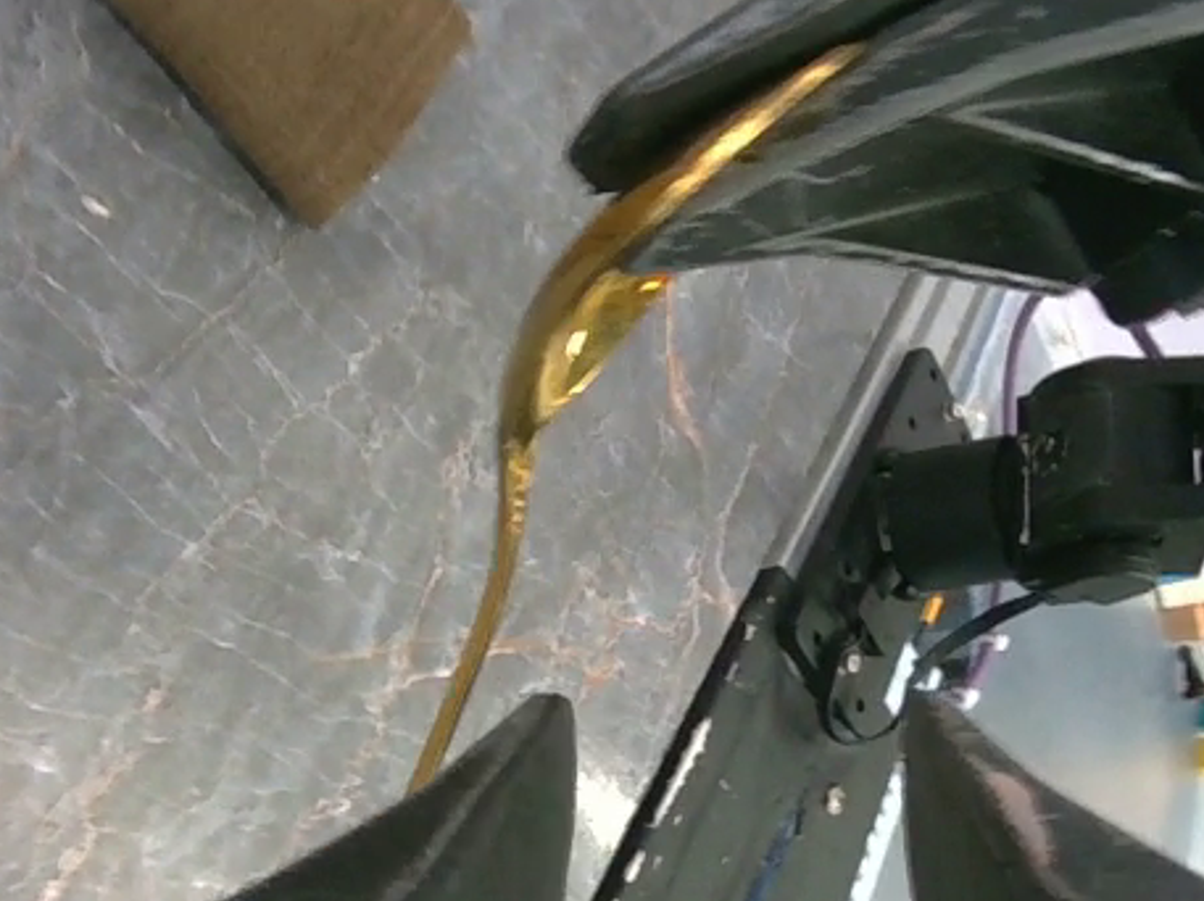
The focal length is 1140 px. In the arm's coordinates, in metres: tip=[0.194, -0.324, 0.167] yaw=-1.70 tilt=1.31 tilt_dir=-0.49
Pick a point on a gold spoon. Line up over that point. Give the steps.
Gold spoon: at (594, 301)
Spot straight below the gripper: (149, 775)
Error right in the picture ≈ -0.041 m (measured in the arm's xy plane; from this camera angle, the point appears right of the landing spot)
Error up in the picture ≈ 0.038 m
Picture right, in the arm's axes = (cos(yaw), sin(yaw)) = (cos(-1.70), sin(-1.70)) = (-0.129, -0.992)
Picture up, in the arm's axes = (-sin(yaw), cos(yaw)) = (0.992, -0.129)
Move = error right × picture right + error up × picture up = -0.041 × (-0.129, -0.992) + 0.038 × (0.992, -0.129) = (0.043, 0.036) m
New position = tip + move = (0.194, -0.324) + (0.043, 0.036) = (0.237, -0.288) m
Distance to move = √(0.043² + 0.036²) = 0.056 m
Lined up already (within 0.02 m)? 0.056 ≥ 0.02, so no
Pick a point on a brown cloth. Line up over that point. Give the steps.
Brown cloth: at (306, 32)
Spot straight below the gripper: (149, 775)
Error right in the picture ≈ 0.002 m
Error up in the picture ≈ 0.173 m
Picture right, in the arm's axes = (cos(yaw), sin(yaw)) = (cos(-1.70), sin(-1.70)) = (-0.129, -0.992)
Picture up, in the arm's axes = (-sin(yaw), cos(yaw)) = (0.992, -0.129)
Move = error right × picture right + error up × picture up = 0.002 × (-0.129, -0.992) + 0.173 × (0.992, -0.129) = (0.171, -0.024) m
New position = tip + move = (0.194, -0.324) + (0.171, -0.024) = (0.365, -0.348) m
Distance to move = √(0.171² + (-0.024)²) = 0.173 m
Lined up already (within 0.02 m)? 0.173 ≥ 0.02, so no
